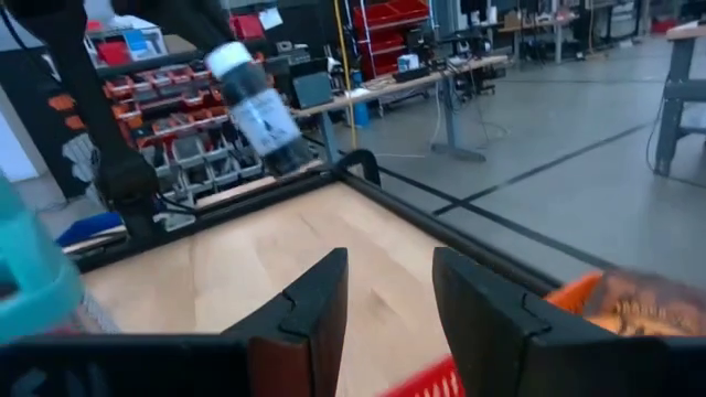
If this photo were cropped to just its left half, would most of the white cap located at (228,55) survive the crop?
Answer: yes
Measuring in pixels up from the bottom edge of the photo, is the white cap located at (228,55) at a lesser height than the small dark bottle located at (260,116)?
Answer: no
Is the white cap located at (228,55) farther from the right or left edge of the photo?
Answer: right
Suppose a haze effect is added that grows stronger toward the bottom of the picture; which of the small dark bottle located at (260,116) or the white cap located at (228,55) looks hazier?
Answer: the small dark bottle
